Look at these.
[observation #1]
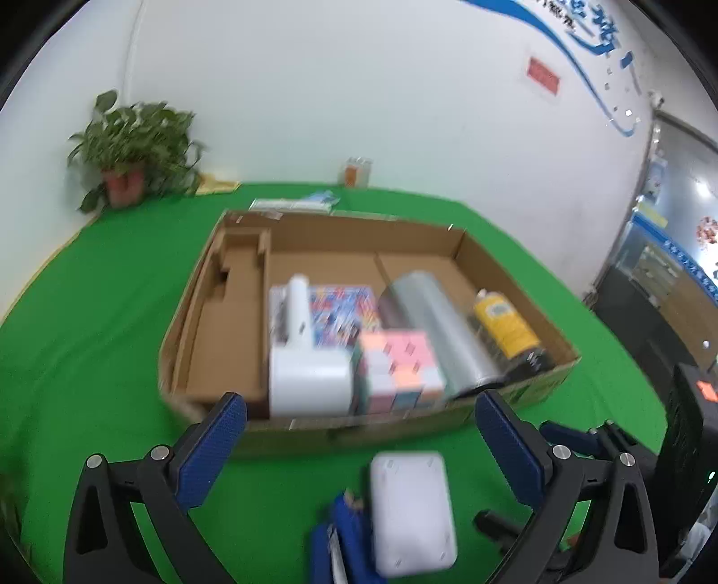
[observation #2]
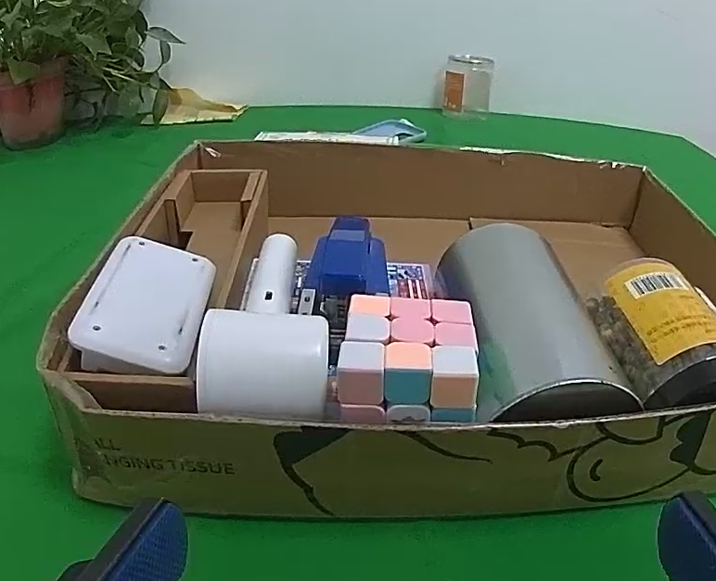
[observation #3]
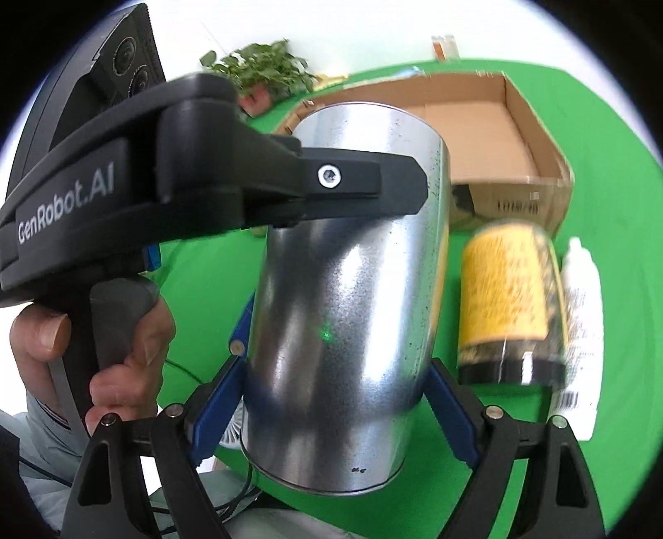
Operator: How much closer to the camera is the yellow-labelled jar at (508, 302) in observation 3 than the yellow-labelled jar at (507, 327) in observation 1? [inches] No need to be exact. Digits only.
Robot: 6
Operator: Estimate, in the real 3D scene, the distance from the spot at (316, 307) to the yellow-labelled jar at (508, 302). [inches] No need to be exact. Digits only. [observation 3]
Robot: 5
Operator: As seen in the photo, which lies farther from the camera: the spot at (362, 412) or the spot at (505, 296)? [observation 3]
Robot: spot at (505, 296)
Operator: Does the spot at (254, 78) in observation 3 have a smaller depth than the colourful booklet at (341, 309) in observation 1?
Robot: no
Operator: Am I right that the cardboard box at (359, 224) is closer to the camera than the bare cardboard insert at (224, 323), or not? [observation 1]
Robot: no
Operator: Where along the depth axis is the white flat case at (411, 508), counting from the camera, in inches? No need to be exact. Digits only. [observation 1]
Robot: 7
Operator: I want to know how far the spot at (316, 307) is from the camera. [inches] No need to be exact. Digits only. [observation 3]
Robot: 3
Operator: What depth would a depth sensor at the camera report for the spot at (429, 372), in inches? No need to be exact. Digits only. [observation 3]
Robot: 4
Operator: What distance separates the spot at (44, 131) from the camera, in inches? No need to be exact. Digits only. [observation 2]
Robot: 35
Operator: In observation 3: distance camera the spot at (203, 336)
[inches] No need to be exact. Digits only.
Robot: 13
